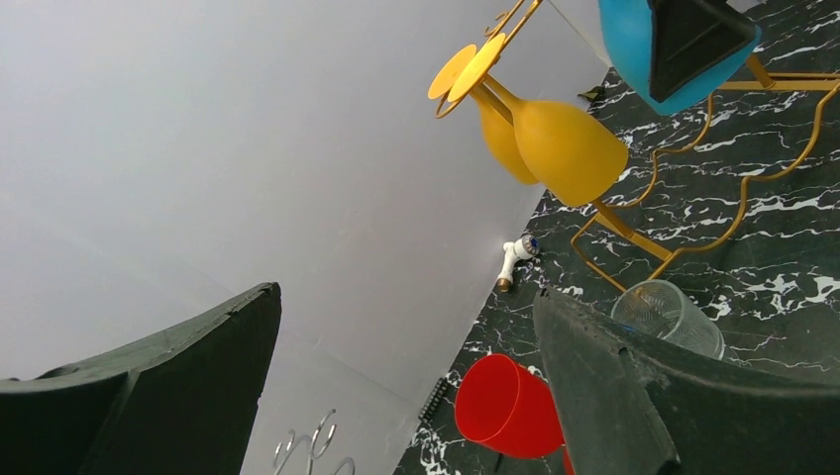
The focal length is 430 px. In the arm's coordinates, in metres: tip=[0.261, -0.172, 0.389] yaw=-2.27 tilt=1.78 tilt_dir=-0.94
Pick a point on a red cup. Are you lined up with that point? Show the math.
Red cup: at (508, 432)
Spot straight below the gripper: below the picture
Gap right in the picture ≈ -0.119 m
Gap up in the picture ≈ 0.104 m
Picture right, in the arm's axes = (cos(yaw), sin(yaw)) = (cos(-2.27), sin(-2.27)) = (-0.644, -0.765)
Picture up, in the arm's axes = (-sin(yaw), cos(yaw)) = (0.765, -0.644)
Move = gap right × picture right + gap up × picture up = -0.119 × (-0.644, -0.765) + 0.104 × (0.765, -0.644) = (0.156, 0.024) m
Target = tip + move = (0.261, -0.172) + (0.156, 0.024) = (0.417, -0.148) m
Length of the move = √(0.156² + 0.024²) = 0.158 m
Lined up (within 0.02 m)? 0.158 ≥ 0.02, so no
